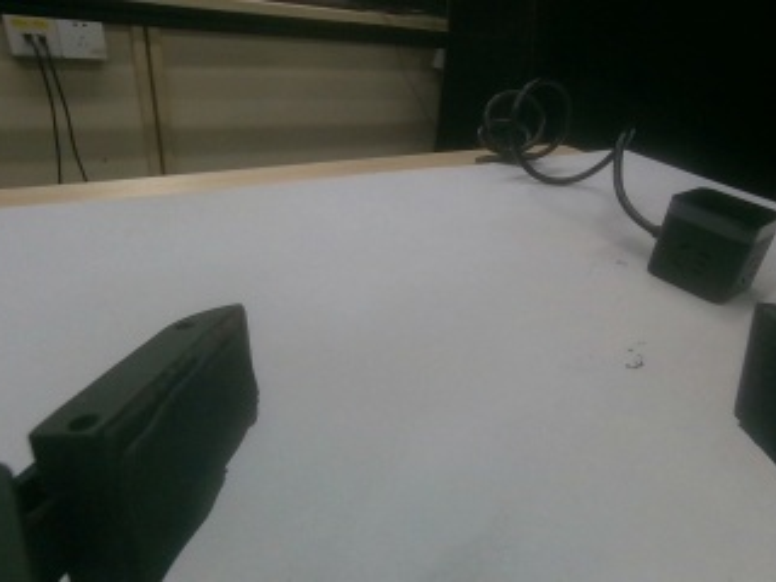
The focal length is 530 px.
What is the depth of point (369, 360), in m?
0.247
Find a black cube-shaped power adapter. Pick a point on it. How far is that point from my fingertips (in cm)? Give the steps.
Where the fingertips would meet: at (488, 326), depth: about 11.4 cm
Black cube-shaped power adapter: at (716, 236), depth: about 33.1 cm
Ahead = object depth - fingertip depth = 33.1 - 11.4 = 21.7 cm
Right of the fingertips: about 16.2 cm
Down from the fingertips: about -4.2 cm
Total distance = sqrt(ahead^2 + right^2 + down^2) = sqrt(21.7^2 + 16.2^2 + (-4.2)^2) = 27.4 cm
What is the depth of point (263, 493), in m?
0.177
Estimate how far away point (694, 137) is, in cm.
87.8
